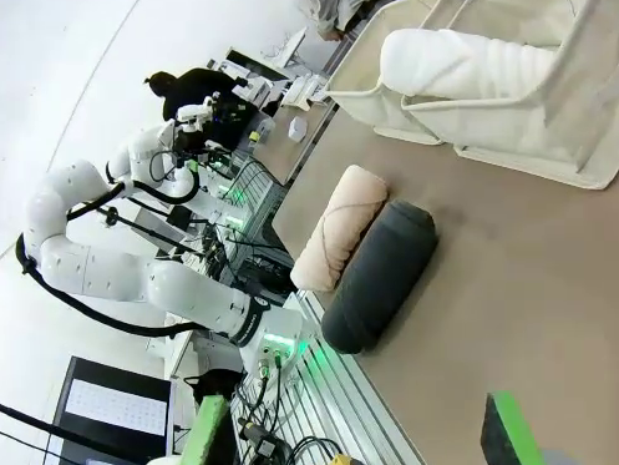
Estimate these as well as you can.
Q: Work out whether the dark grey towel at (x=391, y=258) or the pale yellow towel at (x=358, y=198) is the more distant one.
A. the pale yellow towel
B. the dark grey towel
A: A
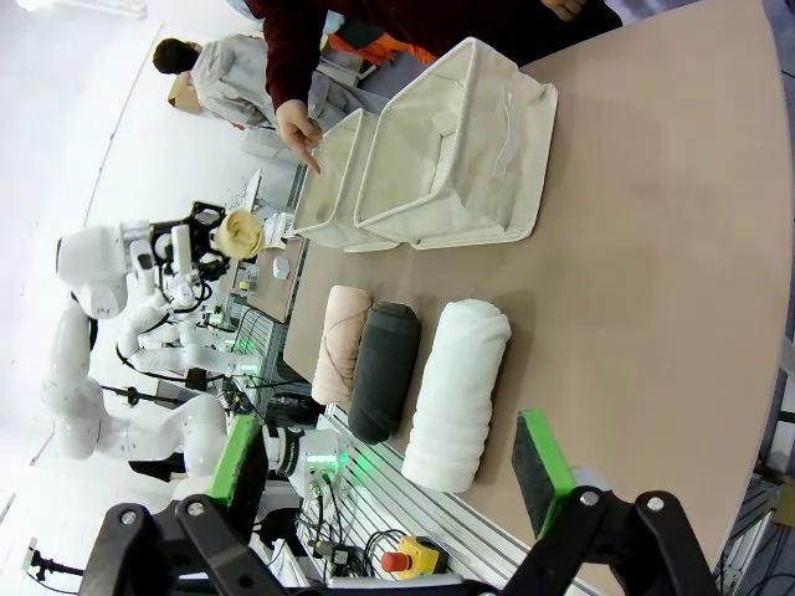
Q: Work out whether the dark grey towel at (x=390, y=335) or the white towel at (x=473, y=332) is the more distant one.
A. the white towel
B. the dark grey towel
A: B
